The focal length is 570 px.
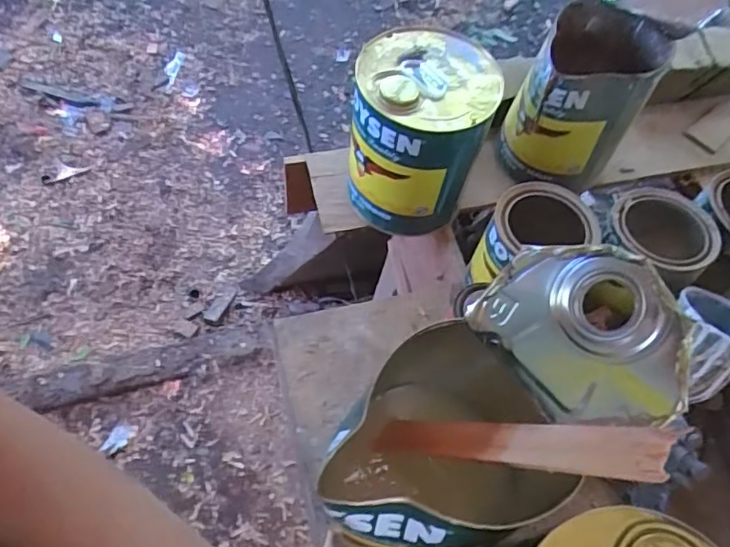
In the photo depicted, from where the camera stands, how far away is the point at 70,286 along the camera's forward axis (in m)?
1.513

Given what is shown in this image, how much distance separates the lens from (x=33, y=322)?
1.450 metres

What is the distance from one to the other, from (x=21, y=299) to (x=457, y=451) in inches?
55.84

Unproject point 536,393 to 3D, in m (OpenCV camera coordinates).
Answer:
(0.120, 0.084, 0.400)

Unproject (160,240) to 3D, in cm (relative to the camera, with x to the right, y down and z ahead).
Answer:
(-56.8, -9.1, 159.7)

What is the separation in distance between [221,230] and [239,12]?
0.792 meters

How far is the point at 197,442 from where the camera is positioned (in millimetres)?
1279

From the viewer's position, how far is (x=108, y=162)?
1.661 metres

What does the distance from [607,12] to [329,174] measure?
417 mm

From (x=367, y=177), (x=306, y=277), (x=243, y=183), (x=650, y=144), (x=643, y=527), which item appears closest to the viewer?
(x=643, y=527)

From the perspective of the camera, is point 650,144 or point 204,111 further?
point 204,111

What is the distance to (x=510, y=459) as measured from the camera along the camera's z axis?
1.286 ft

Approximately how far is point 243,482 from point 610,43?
1064mm

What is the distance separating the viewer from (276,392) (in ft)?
4.415

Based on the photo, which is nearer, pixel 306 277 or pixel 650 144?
pixel 650 144

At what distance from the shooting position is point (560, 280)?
38.5cm

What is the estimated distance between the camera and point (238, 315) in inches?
60.34

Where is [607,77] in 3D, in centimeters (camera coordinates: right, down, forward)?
(27.4, -22.2, 64.7)

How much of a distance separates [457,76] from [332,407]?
1.256 ft

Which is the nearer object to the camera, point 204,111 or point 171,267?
point 171,267

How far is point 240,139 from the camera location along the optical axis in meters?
1.759

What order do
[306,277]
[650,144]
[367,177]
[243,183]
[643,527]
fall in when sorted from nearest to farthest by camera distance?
[643,527] → [367,177] → [650,144] → [306,277] → [243,183]

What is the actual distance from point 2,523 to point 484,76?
0.571 meters
